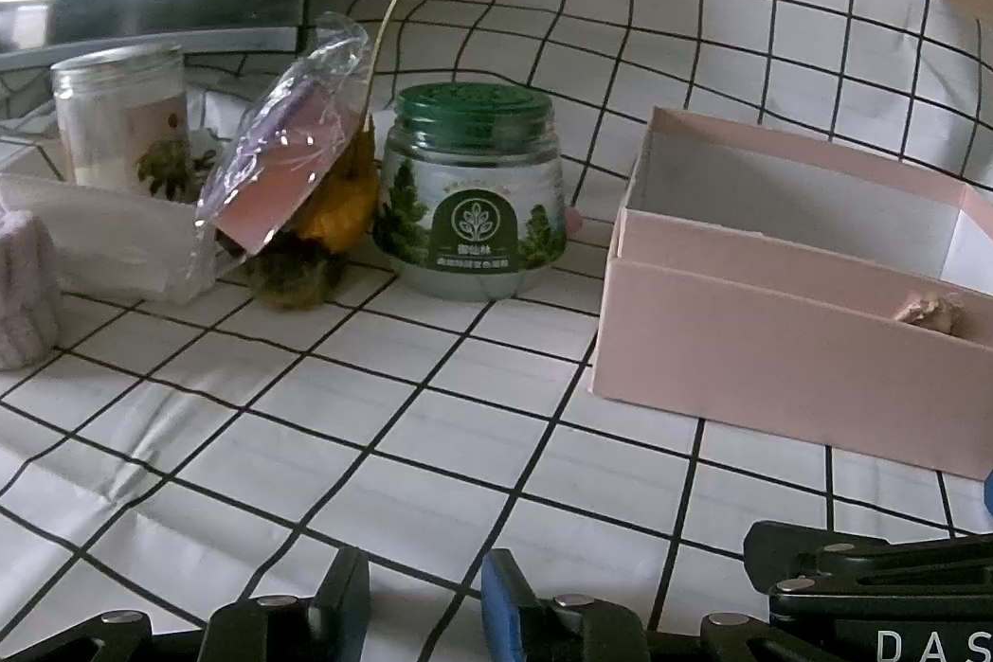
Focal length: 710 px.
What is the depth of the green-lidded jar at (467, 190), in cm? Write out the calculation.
True span ~ 7.2 cm
Opposite edges: (382, 190), (563, 190)
Apparent span = 563 - 382 = 181 px
Distance = focal length * true span / apparent span = 710 * 7.2 / 181 = 28.2 cm
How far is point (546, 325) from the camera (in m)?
0.27
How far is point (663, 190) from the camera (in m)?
0.36
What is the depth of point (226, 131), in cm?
43.6
